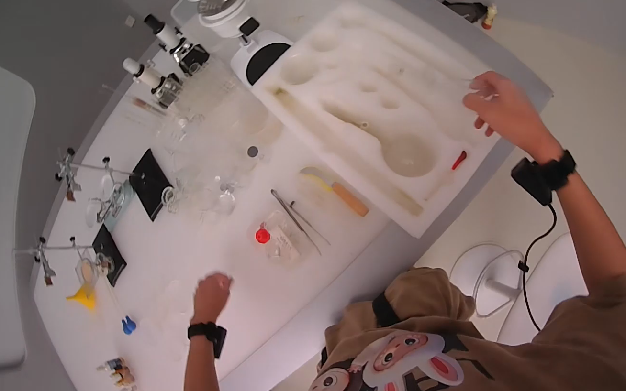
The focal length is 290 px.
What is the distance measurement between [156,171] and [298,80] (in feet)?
1.758

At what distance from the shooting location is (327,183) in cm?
66.9

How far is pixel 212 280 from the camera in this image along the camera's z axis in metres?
0.555

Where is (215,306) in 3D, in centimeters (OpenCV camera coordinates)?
(-19.2, 21.4, 51.8)

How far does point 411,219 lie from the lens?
47.5cm

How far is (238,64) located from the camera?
739mm

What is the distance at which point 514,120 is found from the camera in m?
0.285

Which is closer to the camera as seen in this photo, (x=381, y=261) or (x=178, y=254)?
(x=381, y=261)

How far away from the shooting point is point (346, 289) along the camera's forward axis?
638mm

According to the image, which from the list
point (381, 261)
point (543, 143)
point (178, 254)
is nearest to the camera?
point (543, 143)

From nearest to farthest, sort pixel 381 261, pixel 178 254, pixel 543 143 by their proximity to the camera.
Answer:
pixel 543 143
pixel 381 261
pixel 178 254

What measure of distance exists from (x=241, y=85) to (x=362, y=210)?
0.452m

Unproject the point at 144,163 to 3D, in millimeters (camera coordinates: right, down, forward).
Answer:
(-533, -95, 811)

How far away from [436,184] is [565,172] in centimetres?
23.4

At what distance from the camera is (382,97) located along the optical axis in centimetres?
50.1

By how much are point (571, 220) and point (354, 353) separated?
0.346 metres

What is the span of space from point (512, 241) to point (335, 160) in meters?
1.180

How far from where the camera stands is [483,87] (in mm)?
346

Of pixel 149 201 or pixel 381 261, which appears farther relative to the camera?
pixel 149 201

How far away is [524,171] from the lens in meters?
0.309

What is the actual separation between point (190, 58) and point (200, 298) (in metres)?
0.623

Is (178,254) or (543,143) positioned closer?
(543,143)

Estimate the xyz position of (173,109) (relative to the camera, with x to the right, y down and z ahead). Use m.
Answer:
(-0.407, -0.240, 0.750)
